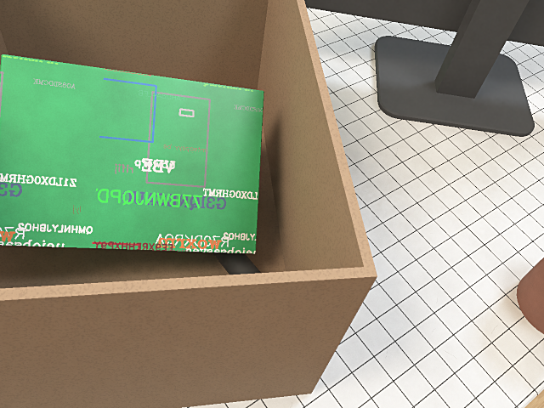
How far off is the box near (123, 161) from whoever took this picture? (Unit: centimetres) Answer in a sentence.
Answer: The image puts the box near (123, 161) at a depth of 47.2 cm.
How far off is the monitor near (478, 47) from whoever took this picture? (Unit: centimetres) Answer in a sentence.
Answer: The image puts the monitor near (478, 47) at a depth of 67.6 cm.
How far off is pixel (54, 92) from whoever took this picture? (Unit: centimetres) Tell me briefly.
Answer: The image puts pixel (54, 92) at a depth of 45.7 cm.
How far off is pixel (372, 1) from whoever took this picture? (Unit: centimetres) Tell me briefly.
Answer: The image puts pixel (372, 1) at a depth of 66.7 cm.
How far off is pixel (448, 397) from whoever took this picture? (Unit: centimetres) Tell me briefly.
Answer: The image puts pixel (448, 397) at a depth of 49.9 cm.
